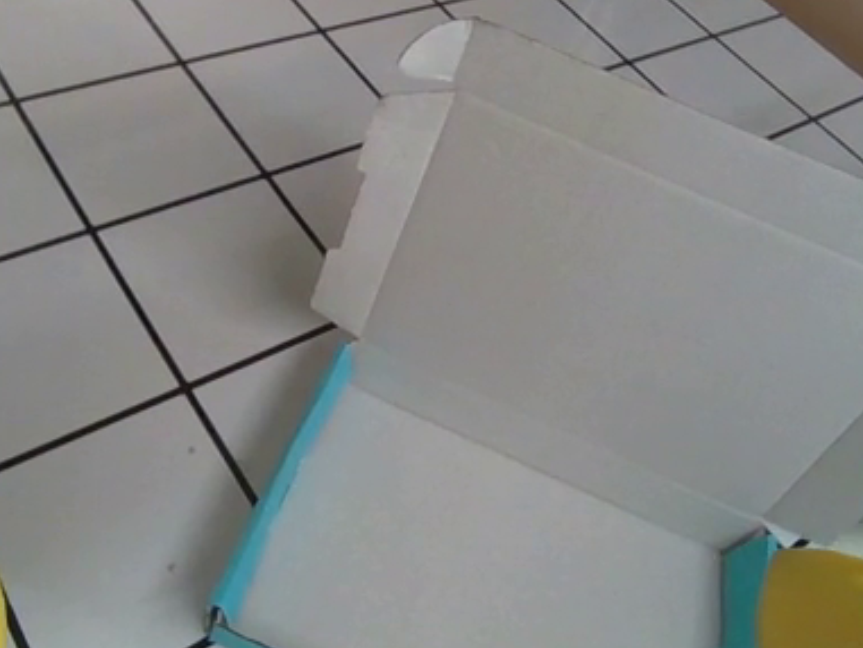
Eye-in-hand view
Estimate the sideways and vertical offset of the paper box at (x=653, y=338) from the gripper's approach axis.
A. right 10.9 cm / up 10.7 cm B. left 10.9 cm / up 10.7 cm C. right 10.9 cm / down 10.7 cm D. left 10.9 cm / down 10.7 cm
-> C
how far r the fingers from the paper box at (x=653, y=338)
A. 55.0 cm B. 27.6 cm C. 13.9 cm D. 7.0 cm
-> B
